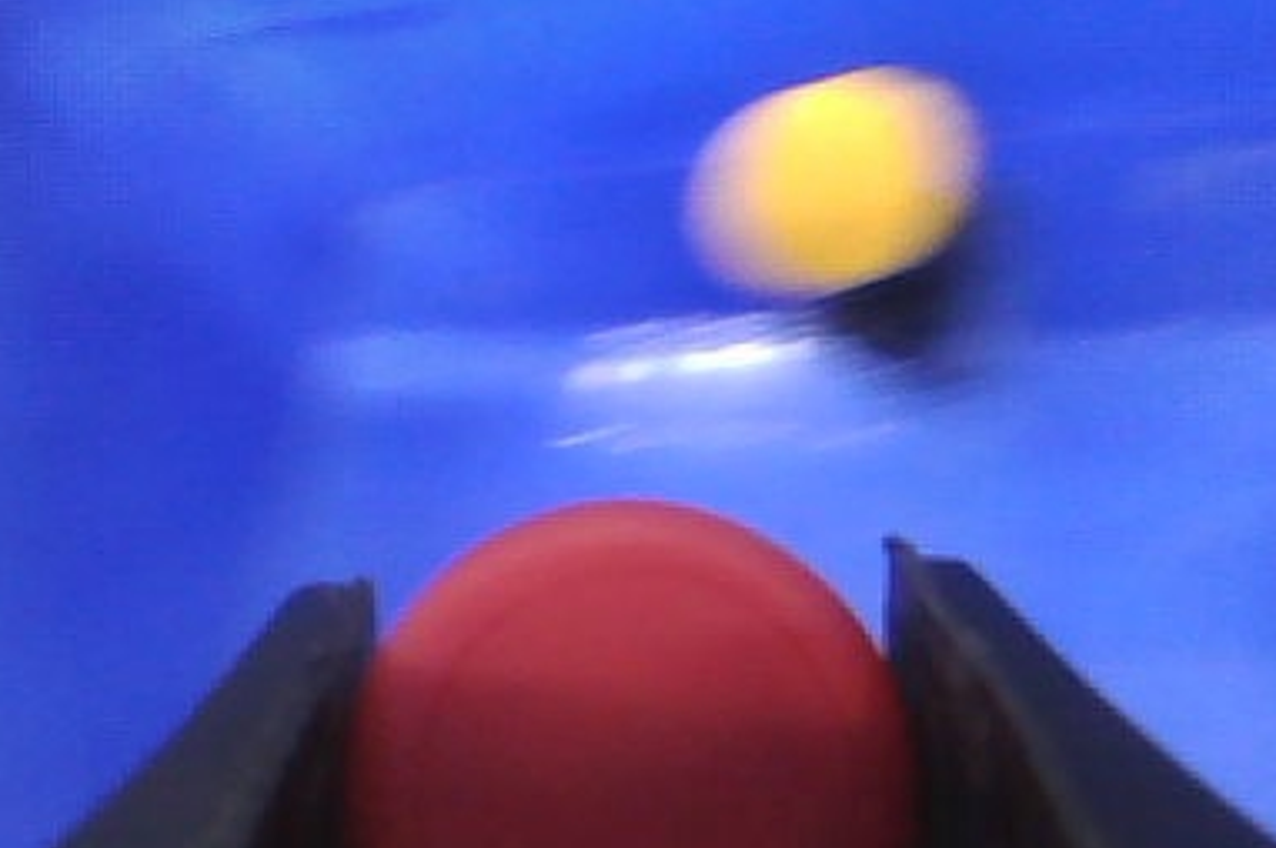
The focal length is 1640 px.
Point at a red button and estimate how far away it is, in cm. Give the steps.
Pixel: (636, 772)
Opposite edges: (352, 794), (913, 794)
Apparent span = 913 - 352 = 561 px
Physical span ≈ 3.4 cm
Depth = focal length × physical span / apparent span = 1640 × 3.4 / 561 = 9.9 cm
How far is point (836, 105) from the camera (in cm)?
28.9
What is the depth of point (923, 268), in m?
0.311
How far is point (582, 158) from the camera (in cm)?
39.1
